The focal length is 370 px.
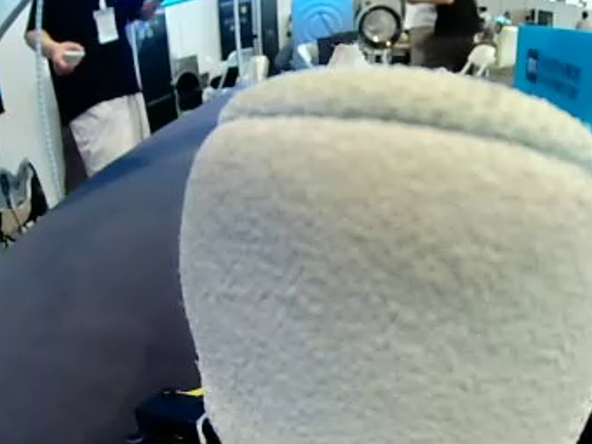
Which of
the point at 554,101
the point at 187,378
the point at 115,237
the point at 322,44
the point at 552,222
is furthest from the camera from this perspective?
the point at 322,44

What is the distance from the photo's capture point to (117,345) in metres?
0.179

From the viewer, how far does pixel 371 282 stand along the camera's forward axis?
4.3 centimetres

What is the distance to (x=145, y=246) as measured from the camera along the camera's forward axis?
10.44 inches

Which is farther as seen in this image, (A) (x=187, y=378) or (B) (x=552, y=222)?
(A) (x=187, y=378)

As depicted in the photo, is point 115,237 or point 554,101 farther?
point 554,101

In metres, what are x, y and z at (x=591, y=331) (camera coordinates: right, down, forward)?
(0.040, 0.015, 0.037)

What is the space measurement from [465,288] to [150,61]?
305.3cm

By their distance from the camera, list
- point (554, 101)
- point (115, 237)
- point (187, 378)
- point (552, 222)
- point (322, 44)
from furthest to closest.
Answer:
point (322, 44) > point (554, 101) > point (115, 237) > point (187, 378) > point (552, 222)

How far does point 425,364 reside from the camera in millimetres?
42

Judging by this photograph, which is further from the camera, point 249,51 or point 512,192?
point 249,51

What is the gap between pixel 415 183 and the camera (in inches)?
1.59

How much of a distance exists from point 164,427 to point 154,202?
0.288 meters

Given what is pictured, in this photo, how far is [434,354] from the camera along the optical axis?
1.63 inches

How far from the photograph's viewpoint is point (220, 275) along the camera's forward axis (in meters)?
0.051

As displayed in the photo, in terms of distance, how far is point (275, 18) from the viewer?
160.91 inches

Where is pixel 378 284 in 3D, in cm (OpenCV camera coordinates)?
(1.0, 0.7, 4.2)

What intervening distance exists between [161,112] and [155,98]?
0.123m

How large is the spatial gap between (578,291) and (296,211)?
0.125ft

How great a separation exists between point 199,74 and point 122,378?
12.731 feet

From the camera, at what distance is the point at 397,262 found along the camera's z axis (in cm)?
4.1

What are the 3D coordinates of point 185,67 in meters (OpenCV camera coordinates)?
(-1.201, -1.523, 3.375)

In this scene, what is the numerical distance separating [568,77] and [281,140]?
484 mm
